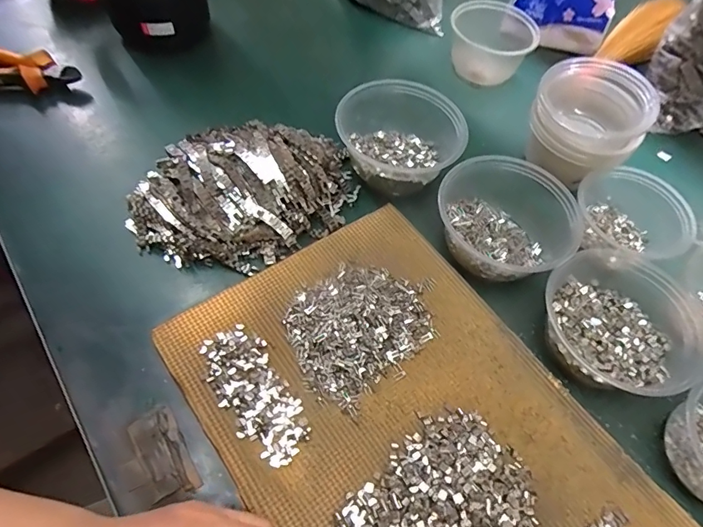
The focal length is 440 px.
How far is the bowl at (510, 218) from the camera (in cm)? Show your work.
Endpoints: (440, 217), (582, 217)
Actual size ≈ 14.1 cm
Apparent size = 582 - 440 = 142 px
Distance from the camera = focal length · actual size / apparent size = 440 · 14.1 / 142 = 43.7 cm
